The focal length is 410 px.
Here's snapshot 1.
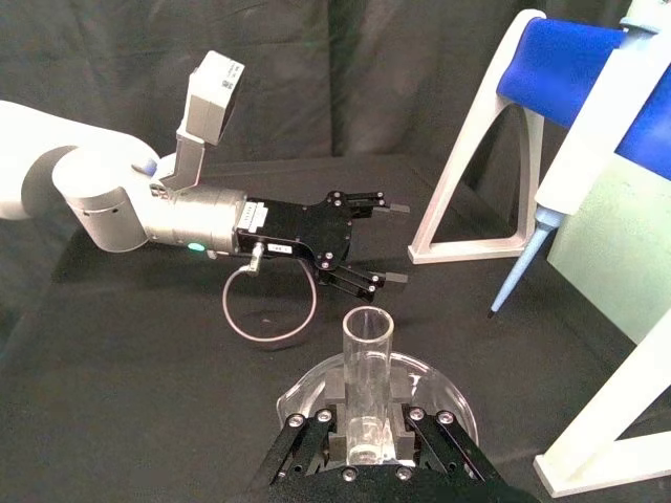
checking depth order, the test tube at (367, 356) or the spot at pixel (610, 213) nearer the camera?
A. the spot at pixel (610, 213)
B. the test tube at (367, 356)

B

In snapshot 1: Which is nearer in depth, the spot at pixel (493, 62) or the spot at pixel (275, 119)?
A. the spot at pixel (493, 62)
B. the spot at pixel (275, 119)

A

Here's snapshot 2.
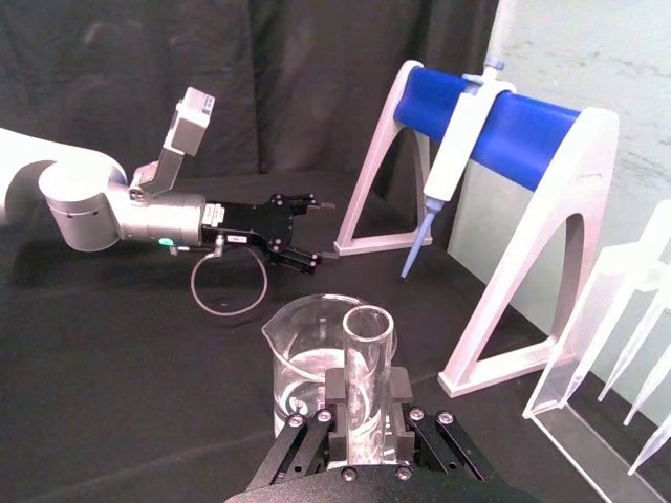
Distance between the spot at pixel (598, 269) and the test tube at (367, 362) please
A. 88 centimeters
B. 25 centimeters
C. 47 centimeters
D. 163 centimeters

B

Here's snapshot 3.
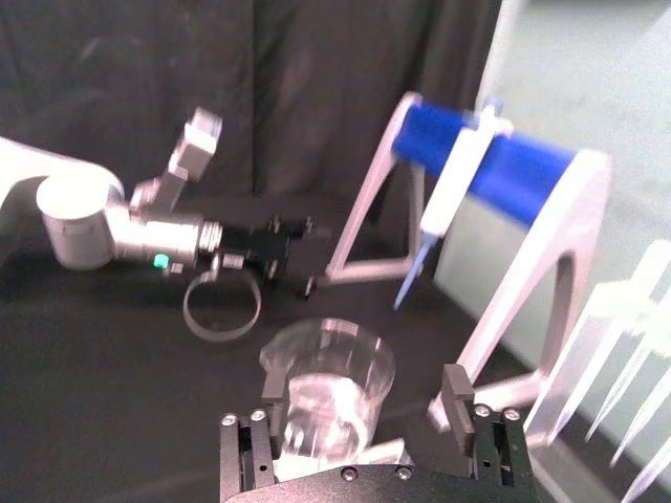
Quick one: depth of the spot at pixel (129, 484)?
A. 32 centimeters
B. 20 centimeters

A

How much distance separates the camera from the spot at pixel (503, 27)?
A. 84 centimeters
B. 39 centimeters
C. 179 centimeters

A

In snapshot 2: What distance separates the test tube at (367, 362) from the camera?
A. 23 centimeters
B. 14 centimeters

B

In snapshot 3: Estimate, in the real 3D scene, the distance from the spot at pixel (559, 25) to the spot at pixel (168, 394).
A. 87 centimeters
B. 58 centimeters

A

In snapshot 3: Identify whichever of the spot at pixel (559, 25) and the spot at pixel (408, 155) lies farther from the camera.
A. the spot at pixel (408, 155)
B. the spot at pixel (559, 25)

B

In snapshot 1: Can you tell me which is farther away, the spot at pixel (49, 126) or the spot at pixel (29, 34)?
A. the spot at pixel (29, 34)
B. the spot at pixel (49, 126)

A

